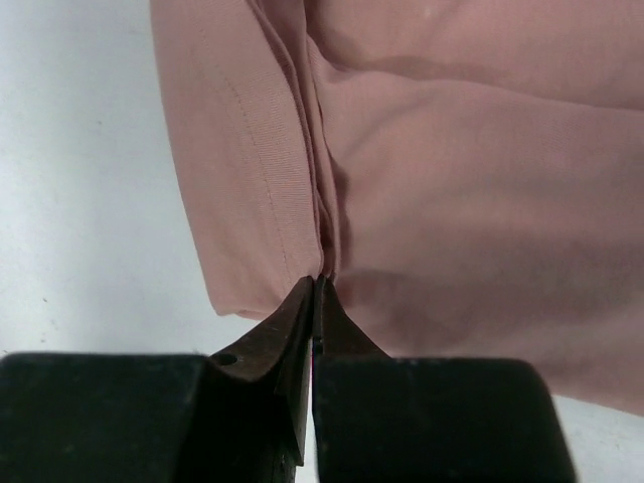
What's the depth of the surface at (458, 297) in this frame? Answer: 146 mm.
What's the depth of the surface at (551, 139) in this frame? Answer: 118 mm.
What's the depth of the surface at (83, 252) in this frame? Answer: 220 mm.
What's the depth of the surface at (541, 284) in this frame? Answer: 133 mm.
What's the depth of the surface at (451, 84) in this frame? Answer: 123 mm.
What's the depth of the surface at (518, 25) in this frame? Answer: 114 mm.
